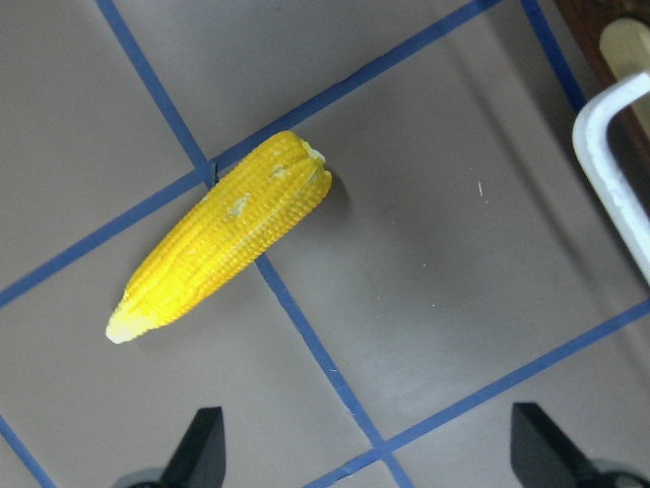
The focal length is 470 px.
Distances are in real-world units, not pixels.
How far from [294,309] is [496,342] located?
14.7 centimetres

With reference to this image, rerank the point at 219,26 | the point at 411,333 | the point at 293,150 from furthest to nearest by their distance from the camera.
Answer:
the point at 411,333
the point at 219,26
the point at 293,150

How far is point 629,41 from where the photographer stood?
16.8 centimetres

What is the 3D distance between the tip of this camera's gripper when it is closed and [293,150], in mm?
166

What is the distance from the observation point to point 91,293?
34.0cm

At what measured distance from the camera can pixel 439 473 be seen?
0.356m

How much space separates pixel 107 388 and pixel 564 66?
394 mm

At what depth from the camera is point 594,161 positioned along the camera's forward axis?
176mm

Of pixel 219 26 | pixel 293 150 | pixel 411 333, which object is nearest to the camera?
pixel 293 150

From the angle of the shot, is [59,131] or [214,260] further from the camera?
[59,131]

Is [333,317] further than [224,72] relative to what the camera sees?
Yes

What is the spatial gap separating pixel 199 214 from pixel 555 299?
250 millimetres

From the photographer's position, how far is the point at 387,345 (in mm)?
342

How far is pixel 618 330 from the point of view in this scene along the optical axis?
336 mm

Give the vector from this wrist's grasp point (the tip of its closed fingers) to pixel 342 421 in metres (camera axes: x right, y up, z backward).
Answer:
(-0.001, -0.074, -0.192)

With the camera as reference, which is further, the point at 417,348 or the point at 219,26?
the point at 417,348

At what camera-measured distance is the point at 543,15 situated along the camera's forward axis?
0.305 m

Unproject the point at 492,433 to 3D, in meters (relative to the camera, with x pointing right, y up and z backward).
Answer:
(0.122, -0.140, -0.350)

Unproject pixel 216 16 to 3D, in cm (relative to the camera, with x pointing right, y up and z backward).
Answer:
(-7.3, 15.1, -31.0)

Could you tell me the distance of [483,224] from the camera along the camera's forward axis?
327 mm

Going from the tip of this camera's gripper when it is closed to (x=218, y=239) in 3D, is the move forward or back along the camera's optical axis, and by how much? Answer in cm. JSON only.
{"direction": "forward", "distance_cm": 12.3}

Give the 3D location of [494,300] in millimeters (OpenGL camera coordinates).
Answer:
(118, -39, -335)

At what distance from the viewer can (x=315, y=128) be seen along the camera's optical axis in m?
0.320

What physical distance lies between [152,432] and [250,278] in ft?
0.468

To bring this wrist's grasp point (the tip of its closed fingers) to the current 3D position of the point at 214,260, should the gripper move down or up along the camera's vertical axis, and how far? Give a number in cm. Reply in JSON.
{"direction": "up", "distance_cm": 4.8}

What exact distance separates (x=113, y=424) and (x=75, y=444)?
3.5 cm

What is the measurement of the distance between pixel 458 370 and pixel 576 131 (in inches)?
8.31
